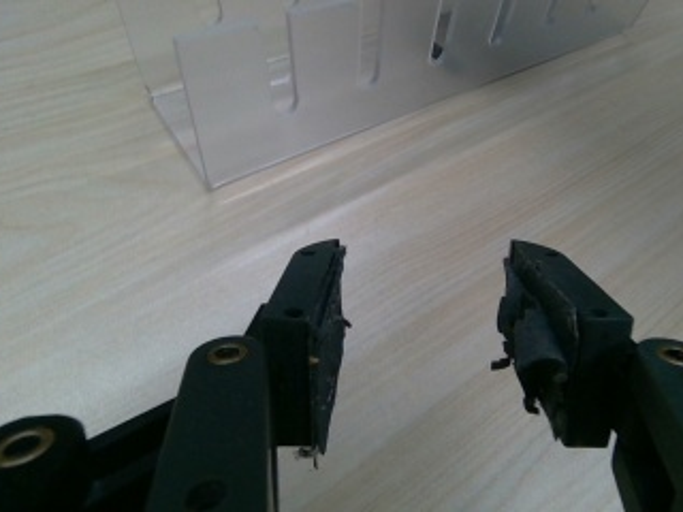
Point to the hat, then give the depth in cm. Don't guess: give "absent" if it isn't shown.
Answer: absent
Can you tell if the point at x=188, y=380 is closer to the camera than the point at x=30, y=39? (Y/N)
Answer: Y
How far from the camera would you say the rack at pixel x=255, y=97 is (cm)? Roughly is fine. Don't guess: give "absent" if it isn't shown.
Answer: About 17 cm
